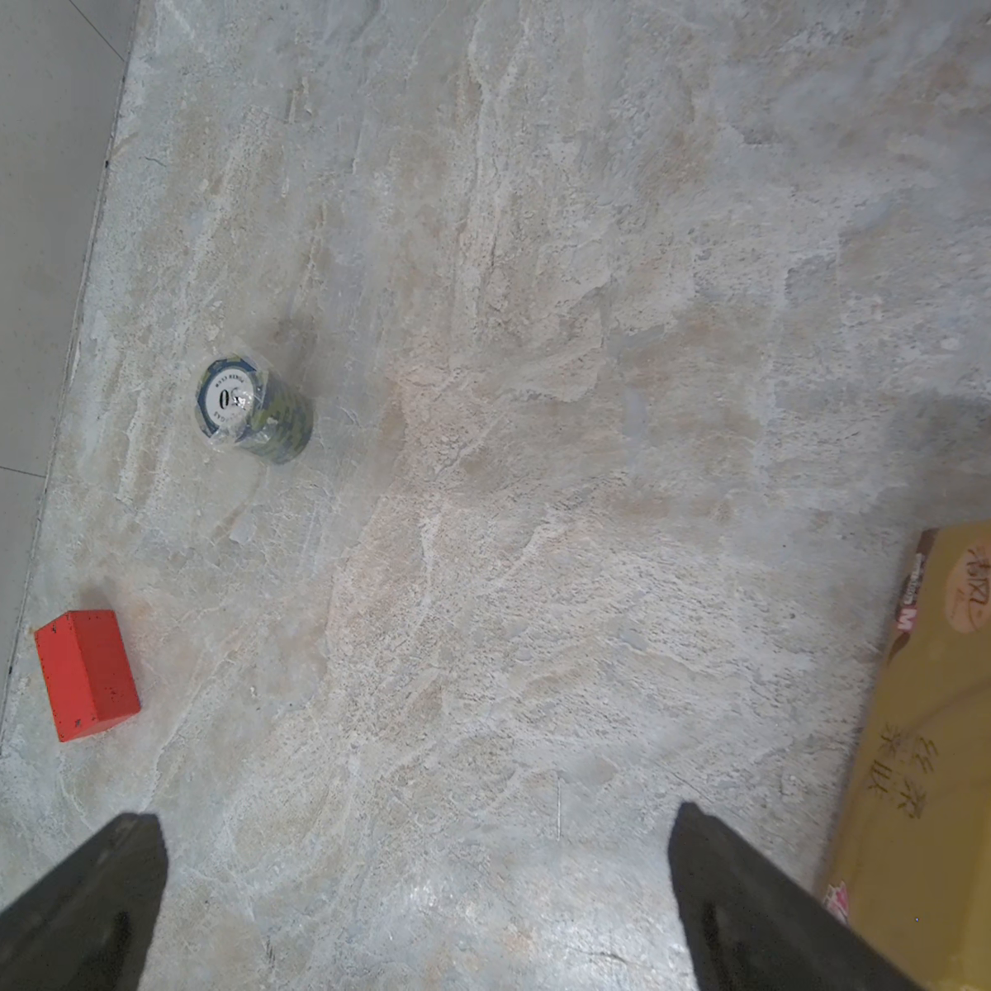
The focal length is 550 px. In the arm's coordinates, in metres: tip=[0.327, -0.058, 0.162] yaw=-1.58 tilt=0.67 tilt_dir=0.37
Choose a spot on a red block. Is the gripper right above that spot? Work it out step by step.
Red block: at (86, 672)
Spot straight below the gripper: (521, 692)
Error right in the picture ≈ -0.216 m
Error up in the picture ≈ 0.005 m
Picture right, in the arm's axes = (cos(yaw), sin(yaw)) = (cos(-1.58), sin(-1.58)) = (-0.009, -1.000)
Picture up, in the arm's axes = (-sin(yaw), cos(yaw)) = (1.000, -0.009)
Move = error right · picture right + error up · picture up = -0.216 · (-0.009, -1.000) + 0.005 · (1.000, -0.009) = (0.007, 0.216) m
Target = tip + move = (0.327, -0.058) + (0.007, 0.216) = (0.334, 0.158) m
Distance to move = √(0.007² + 0.216²) = 0.216 m
Lined up (within 0.02 m)? 0.216 ≥ 0.02, so no
